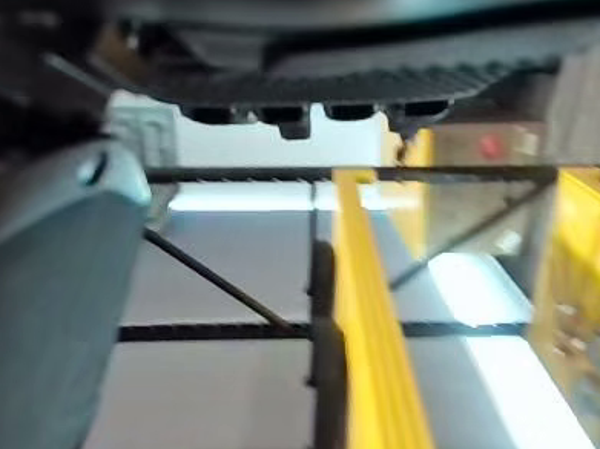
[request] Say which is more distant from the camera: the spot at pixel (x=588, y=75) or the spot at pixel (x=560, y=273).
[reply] spot at pixel (x=588, y=75)
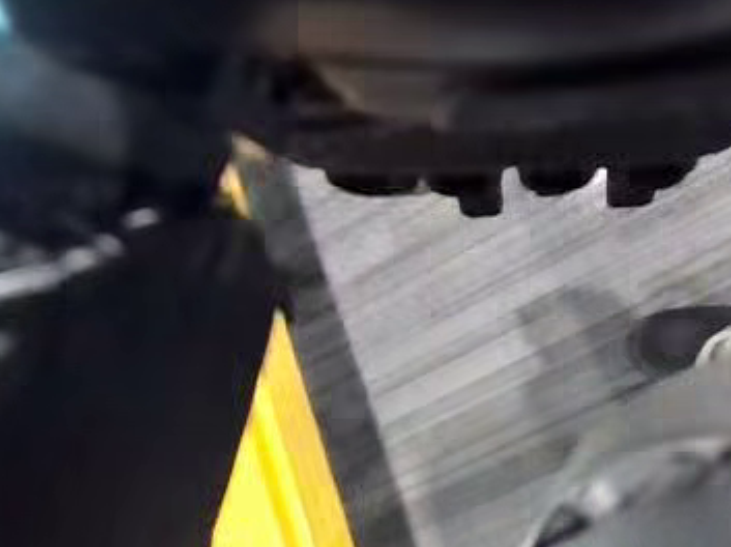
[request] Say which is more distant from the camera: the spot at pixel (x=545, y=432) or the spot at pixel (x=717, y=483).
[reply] spot at pixel (x=545, y=432)
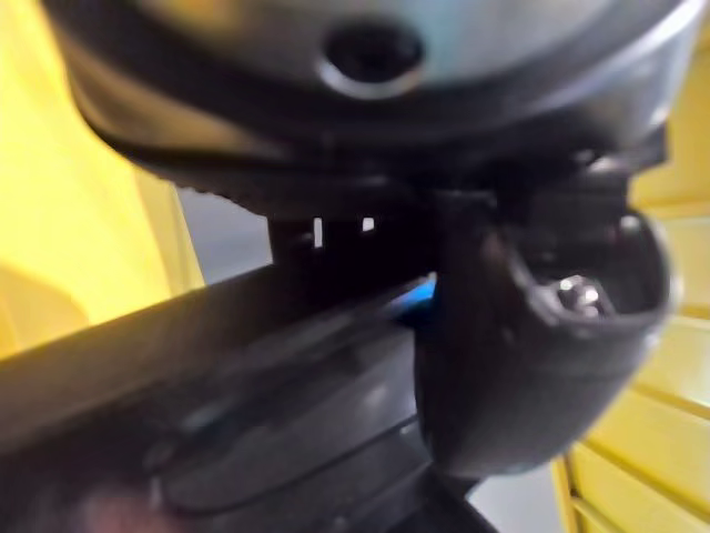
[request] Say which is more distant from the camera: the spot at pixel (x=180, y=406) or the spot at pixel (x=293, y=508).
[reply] spot at pixel (x=293, y=508)
